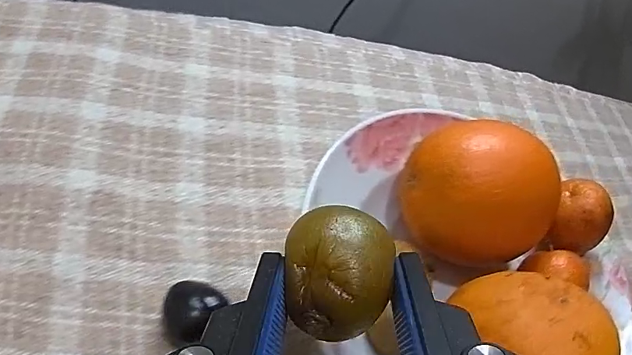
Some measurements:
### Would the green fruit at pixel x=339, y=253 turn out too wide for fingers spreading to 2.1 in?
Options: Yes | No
No

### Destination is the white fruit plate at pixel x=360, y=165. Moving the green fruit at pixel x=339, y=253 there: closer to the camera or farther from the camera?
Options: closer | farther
farther

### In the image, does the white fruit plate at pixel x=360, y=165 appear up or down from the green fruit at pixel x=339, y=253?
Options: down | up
up

